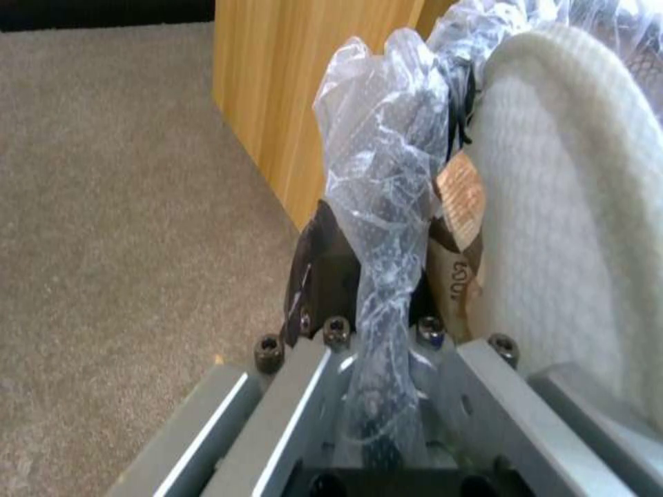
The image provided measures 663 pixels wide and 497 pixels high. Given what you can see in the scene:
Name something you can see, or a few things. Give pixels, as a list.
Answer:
- bag (387, 200)
- white slipper (566, 208)

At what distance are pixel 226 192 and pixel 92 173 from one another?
0.204 meters

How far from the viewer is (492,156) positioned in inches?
4.69

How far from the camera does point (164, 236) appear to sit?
51.3 centimetres

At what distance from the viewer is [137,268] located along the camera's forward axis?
1.547 ft

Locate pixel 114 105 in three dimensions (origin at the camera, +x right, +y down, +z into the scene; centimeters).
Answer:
(-40.2, -20.4, 62.7)

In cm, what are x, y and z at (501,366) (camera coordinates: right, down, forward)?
(4.3, 2.2, 8.4)

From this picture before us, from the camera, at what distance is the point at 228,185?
604 mm

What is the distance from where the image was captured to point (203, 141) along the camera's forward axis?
645mm

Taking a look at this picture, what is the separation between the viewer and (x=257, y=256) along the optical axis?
54.6cm

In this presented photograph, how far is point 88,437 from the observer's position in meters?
0.357

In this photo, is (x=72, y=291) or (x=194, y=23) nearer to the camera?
(x=72, y=291)

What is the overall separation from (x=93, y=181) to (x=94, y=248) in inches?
4.16

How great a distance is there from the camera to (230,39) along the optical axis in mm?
605

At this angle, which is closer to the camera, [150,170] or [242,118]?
[150,170]

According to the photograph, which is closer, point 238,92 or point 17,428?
point 17,428

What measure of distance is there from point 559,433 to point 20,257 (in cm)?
57.6

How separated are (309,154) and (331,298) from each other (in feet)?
1.396
